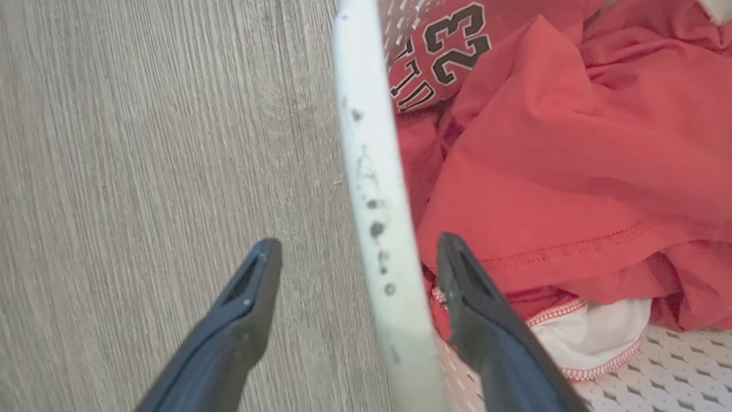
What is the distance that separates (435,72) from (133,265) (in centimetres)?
21.3

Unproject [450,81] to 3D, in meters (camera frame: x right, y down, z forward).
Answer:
(0.041, -0.062, 0.190)

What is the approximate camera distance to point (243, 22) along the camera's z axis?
0.245 meters

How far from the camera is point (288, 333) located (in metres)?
0.256

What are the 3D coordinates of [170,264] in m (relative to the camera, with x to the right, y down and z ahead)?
(-0.122, 0.036, 0.245)

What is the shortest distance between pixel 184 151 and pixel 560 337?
0.771 feet

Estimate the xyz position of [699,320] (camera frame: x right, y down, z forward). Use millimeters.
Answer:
(166, 57, 189)

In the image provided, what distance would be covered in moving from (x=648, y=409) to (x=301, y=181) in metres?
0.212

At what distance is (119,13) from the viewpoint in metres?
0.240

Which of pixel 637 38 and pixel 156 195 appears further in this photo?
pixel 156 195

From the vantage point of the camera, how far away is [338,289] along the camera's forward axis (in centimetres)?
25.8

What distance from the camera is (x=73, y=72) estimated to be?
9.47 inches

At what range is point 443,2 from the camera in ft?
0.576

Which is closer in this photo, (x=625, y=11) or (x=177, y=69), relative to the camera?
(x=625, y=11)

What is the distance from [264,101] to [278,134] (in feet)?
0.074

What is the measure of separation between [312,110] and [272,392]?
18.4 cm

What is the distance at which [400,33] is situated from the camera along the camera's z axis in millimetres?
182

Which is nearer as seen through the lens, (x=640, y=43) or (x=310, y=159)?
(x=640, y=43)

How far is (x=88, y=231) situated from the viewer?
0.790ft

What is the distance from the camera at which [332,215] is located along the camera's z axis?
25.5 cm

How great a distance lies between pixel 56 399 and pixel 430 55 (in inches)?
11.87
